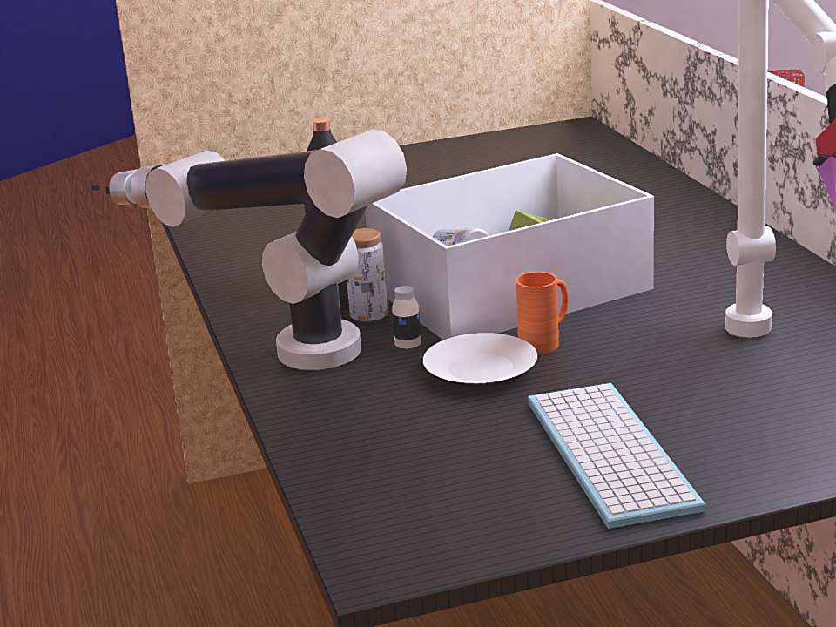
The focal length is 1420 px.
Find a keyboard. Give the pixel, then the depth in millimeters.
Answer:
(614, 456), 1912 millimeters

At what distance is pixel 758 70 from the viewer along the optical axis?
2.110 m

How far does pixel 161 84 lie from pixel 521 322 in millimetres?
1237

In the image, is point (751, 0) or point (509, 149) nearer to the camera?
point (751, 0)

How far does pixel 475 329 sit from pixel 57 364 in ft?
7.214

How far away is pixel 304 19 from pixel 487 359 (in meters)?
1.216

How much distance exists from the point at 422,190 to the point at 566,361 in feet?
1.566

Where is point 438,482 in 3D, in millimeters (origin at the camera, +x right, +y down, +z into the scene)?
(28, 227, 1914)

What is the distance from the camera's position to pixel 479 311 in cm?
230.6

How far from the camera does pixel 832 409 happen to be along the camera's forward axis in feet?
6.653

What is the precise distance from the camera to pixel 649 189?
2.935 m

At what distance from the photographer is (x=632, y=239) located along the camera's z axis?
2.404 meters

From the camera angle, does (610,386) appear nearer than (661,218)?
Yes

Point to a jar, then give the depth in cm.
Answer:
(367, 279), 237.0 cm

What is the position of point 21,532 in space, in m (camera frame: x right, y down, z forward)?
(-0.933, 0.515, 3.338)

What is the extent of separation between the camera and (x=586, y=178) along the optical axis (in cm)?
256.0

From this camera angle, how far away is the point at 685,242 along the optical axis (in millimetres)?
2652

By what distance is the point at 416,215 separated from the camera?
99.85 inches

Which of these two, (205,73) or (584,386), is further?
(205,73)
